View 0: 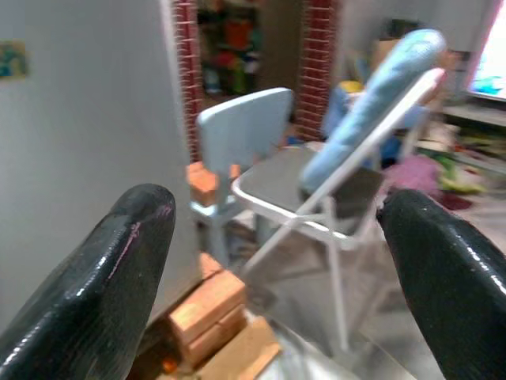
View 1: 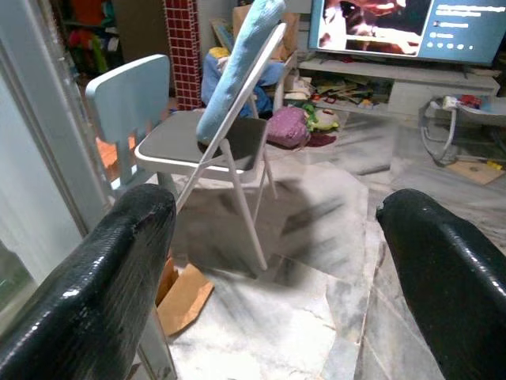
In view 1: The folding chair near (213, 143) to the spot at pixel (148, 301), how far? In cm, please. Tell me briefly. Straight line: 74.5 cm.
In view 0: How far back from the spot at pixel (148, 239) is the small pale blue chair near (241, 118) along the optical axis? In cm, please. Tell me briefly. Something like 77.0 cm.
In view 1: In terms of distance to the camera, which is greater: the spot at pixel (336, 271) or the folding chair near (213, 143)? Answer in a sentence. I'd go with the spot at pixel (336, 271).
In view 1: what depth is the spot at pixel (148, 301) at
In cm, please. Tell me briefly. 8.1 cm or so.
